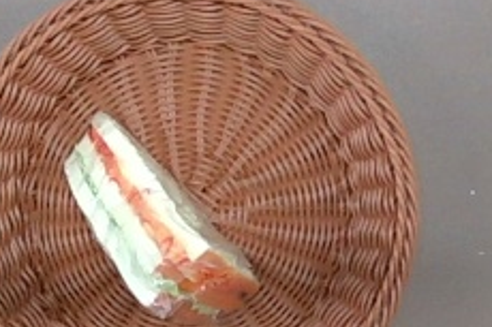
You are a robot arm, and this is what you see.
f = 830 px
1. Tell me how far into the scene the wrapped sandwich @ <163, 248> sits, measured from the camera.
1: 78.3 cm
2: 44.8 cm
2
